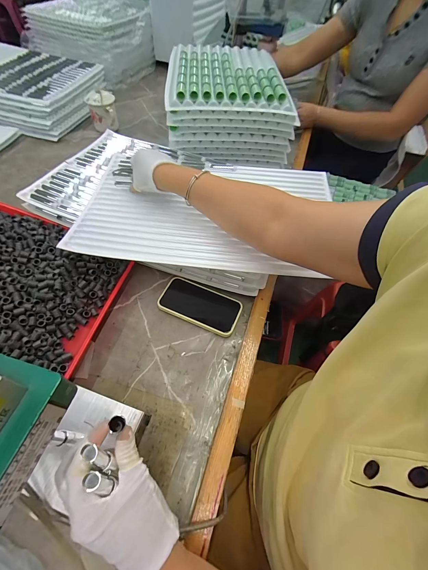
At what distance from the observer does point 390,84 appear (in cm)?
77.8

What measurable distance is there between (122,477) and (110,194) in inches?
18.67

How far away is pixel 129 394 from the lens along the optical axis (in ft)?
1.31

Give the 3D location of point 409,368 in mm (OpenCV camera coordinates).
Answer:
(145, 62, 189)

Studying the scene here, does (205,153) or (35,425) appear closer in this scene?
(35,425)

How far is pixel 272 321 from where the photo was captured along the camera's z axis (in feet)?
3.62

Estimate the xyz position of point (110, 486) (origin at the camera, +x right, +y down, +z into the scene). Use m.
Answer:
(-0.094, 0.183, 0.232)

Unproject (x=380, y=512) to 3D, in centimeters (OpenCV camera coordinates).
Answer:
(10.5, 14.3, 16.0)

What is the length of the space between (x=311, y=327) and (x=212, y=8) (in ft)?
4.68

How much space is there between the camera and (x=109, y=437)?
24.4 centimetres

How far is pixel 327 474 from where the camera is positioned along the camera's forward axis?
21.6cm

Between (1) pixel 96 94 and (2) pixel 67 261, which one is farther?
(1) pixel 96 94

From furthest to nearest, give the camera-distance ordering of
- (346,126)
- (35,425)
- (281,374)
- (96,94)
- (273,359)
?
(273,359) → (346,126) → (96,94) → (281,374) → (35,425)

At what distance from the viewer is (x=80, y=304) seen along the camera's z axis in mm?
450

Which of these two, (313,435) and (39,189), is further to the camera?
(39,189)

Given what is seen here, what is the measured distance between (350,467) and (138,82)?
4.468 feet

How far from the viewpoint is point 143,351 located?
17.32 inches

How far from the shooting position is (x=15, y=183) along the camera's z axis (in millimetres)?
656

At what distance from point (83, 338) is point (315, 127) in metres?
0.96

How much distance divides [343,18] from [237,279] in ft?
2.92

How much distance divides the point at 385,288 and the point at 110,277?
44.4 centimetres

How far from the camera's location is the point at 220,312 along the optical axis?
22.19 inches

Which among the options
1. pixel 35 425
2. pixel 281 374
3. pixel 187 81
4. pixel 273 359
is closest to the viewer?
pixel 35 425
